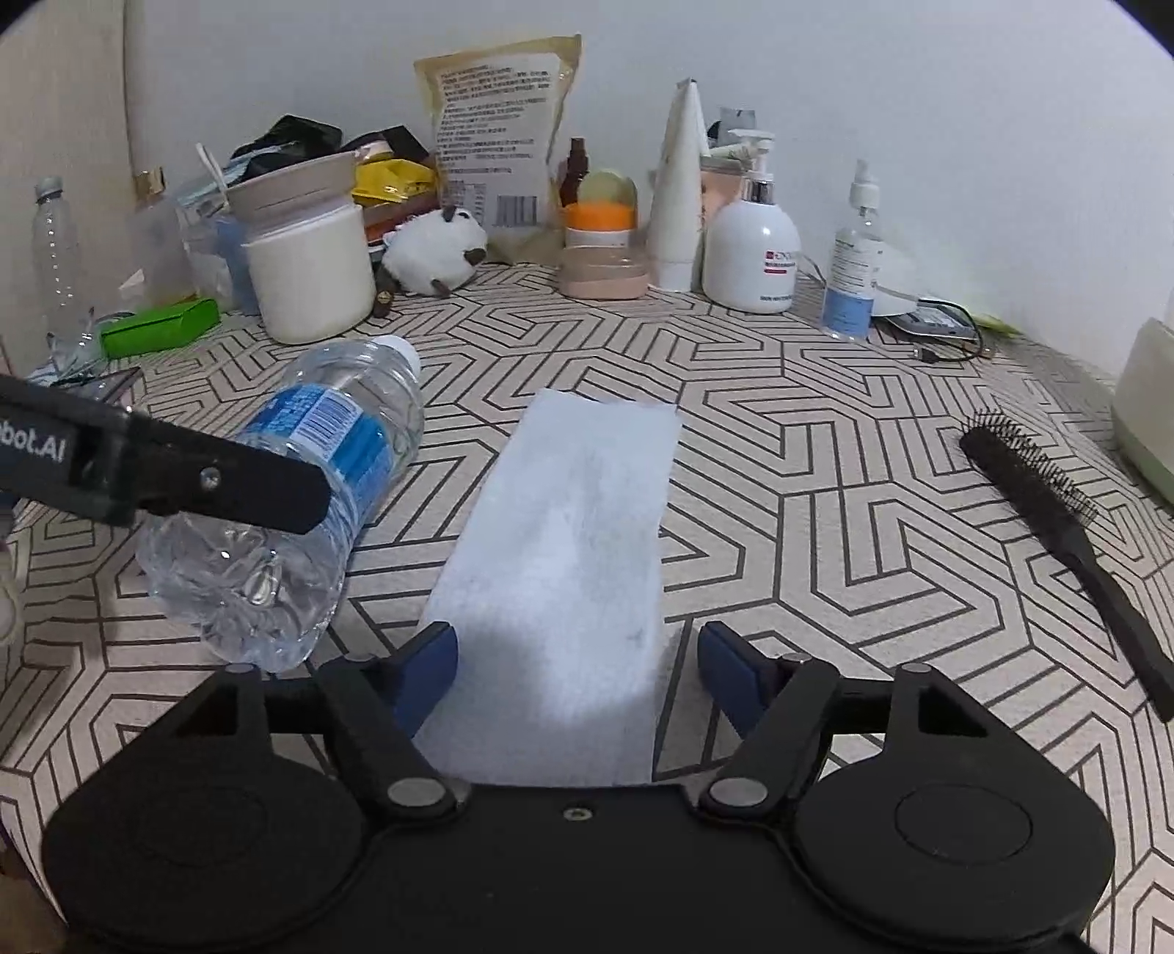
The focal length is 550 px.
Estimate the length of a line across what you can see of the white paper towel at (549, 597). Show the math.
Actual span: about 7.6 cm
Edges: (431, 590), (661, 604)
Span in pixels = sqrt((661 - 431)^2 + (604 - 590)^2) = 230 px
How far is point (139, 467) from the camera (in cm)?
8.7
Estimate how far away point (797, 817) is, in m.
0.050
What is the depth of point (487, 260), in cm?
48.5
